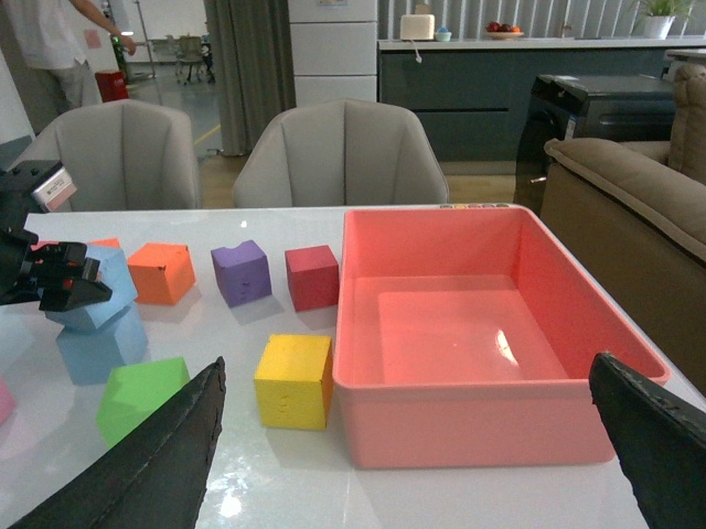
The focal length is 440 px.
How far apart are the fingertips and the held block at (118, 283)?
A) 127.4 inches
B) 32.2 inches
C) 64.0 inches
D) 16.2 inches
D
